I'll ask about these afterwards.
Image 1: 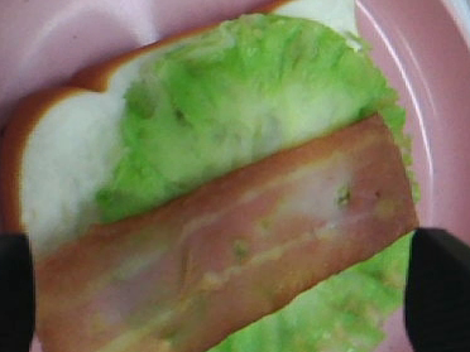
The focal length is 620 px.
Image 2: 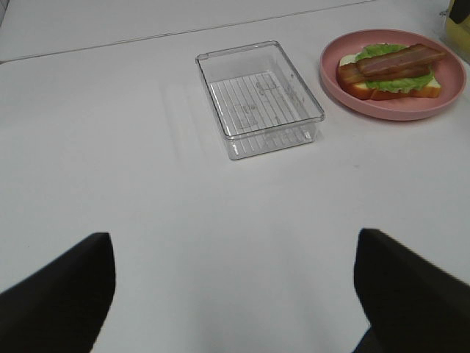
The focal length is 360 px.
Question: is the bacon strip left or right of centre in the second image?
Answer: right

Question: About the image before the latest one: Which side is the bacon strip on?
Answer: left

